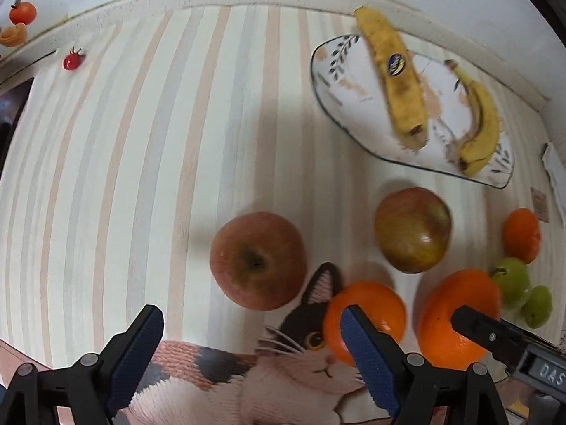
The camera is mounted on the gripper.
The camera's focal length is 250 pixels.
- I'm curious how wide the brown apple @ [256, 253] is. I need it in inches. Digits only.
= 2.4
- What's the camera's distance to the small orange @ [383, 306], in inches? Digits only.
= 5.9
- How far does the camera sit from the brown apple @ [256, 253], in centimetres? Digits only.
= 14.8
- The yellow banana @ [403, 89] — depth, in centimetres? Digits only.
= 16.8
